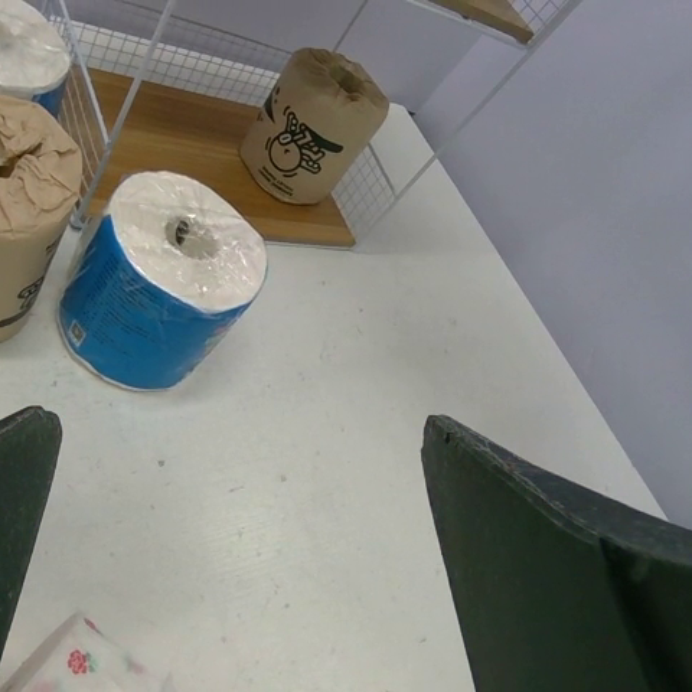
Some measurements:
> For someone facing the camera, would it be right to tell them the brown roll at <323, 111> is on their left compared to the blue-wrapped paper towel roll at <170, 260>?
yes
> Using the usual image convention with the origin at the top-left corner, which has a smaller row index: the blue-wrapped paper towel roll at <170, 260> or the brown roll at <323, 111>?
the brown roll
> In a camera coordinate system whose z axis points into the scene, would the blue-wrapped paper towel roll at <170, 260> sit at a lower z than the brown roll at <323, 111>?
yes
> Which side edge of the image is the brown roll at <323, 111> not nearer to than the blue-wrapped paper towel roll at <170, 260>, right or left?
left
> Working up from the photo's lower edge, would the blue-wrapped paper towel roll at <170, 260> be met sooner than the brown roll at <323, 111>?
yes
